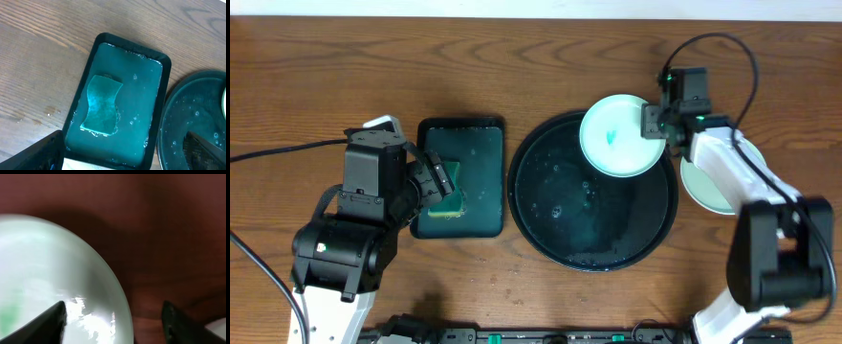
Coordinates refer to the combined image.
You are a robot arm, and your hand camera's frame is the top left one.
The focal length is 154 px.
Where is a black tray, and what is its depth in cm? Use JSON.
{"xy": [194, 123], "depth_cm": 38.1}
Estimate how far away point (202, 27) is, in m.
0.462
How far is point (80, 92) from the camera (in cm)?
33.2
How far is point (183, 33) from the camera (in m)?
0.441
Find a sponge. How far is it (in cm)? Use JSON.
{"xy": [102, 104], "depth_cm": 31.9}
